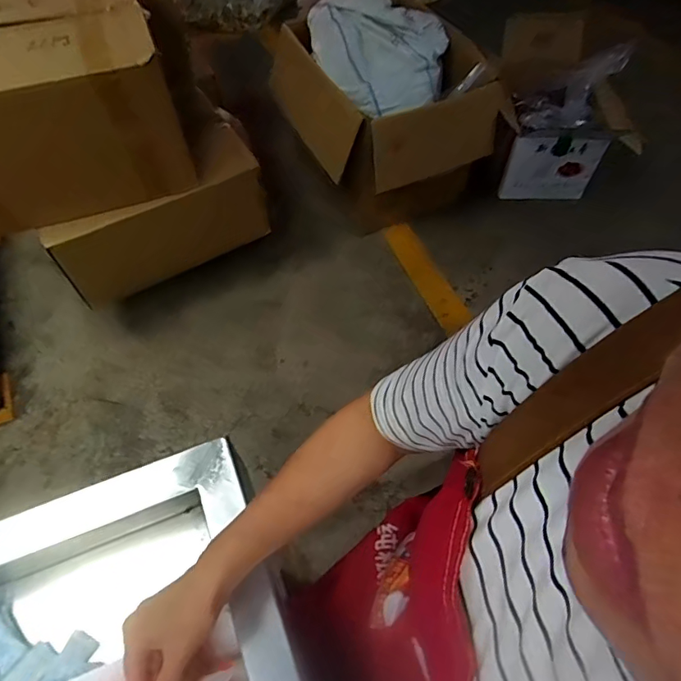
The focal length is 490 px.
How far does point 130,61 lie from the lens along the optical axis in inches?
35.11

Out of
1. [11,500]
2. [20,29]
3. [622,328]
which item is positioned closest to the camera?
[622,328]

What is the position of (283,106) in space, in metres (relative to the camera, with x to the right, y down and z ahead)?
(-0.170, -0.697, 1.466)

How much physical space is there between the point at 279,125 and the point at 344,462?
1303mm

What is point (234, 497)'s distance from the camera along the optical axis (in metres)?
0.513

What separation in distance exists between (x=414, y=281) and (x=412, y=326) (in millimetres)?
139

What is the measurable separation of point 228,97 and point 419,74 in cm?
56.5

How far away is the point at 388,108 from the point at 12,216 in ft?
3.313

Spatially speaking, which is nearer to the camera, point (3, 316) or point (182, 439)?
point (182, 439)

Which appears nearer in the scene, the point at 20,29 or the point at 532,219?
the point at 20,29

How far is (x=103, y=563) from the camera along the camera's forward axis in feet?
1.923

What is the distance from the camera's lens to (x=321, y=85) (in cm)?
132.1

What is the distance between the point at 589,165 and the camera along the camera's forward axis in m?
1.430

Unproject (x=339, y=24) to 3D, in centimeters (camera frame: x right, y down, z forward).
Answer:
(-0.4, -93.9, 146.1)

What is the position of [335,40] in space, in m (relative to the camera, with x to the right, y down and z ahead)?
(-0.013, -0.894, 1.468)

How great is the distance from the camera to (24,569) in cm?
54.8

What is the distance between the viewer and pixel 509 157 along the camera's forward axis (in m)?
1.480

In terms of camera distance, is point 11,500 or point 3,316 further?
point 3,316

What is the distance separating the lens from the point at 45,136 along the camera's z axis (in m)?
0.937

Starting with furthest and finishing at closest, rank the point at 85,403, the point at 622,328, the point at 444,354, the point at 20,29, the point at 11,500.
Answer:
the point at 85,403, the point at 11,500, the point at 20,29, the point at 444,354, the point at 622,328

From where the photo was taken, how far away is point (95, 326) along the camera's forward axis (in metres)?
1.432

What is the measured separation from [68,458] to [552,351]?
1315 mm

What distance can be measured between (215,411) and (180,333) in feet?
0.857
